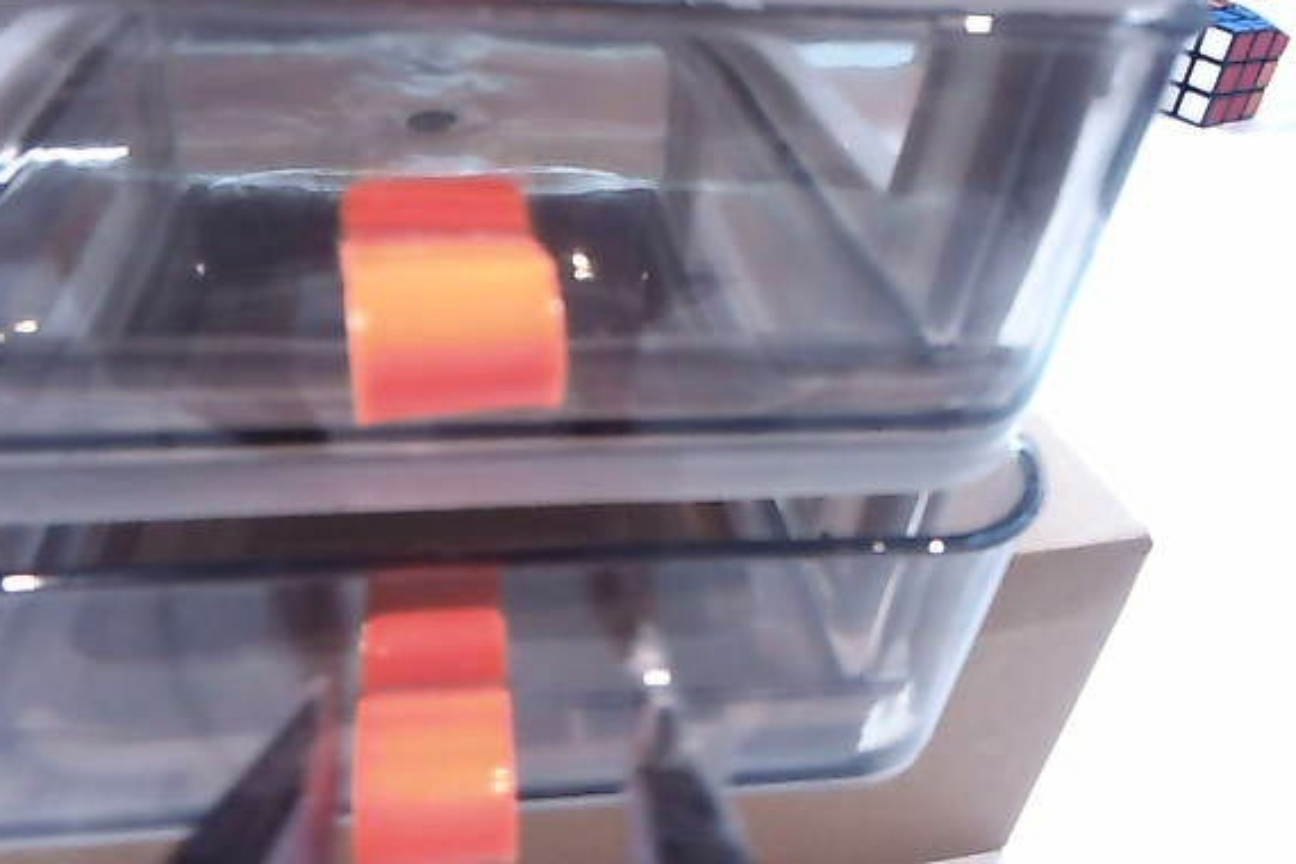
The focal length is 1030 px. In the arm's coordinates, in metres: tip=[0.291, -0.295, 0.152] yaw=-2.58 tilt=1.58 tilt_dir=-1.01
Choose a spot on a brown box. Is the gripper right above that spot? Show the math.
Brown box: pixel (956, 806)
Spot straight below the gripper: (486, 734)
Offset right in the picture ≈ 0.095 m
Offset up in the picture ≈ 0.077 m (as if seen from straight overhead; perspective puts the point's pixel below the landing spot)
Picture right, in the arm's axes = (cos(yaw), sin(yaw)) = (cos(-2.58), sin(-2.58)) = (-0.846, -0.533)
Picture up, in the arm's axes = (-sin(yaw), cos(yaw)) = (0.533, -0.846)
Move = offset right · picture right + offset up · picture up = 0.095 · (-0.846, -0.533) + 0.077 · (0.533, -0.846) = (-0.039, -0.116) m
New position = tip + move = (0.291, -0.295) + (-0.039, -0.116) = (0.252, -0.411) m
Distance to move = √((-0.039)² + (-0.116)²) = 0.122 m
Lined up (within 0.02 m)? 0.122 ≥ 0.02, so no
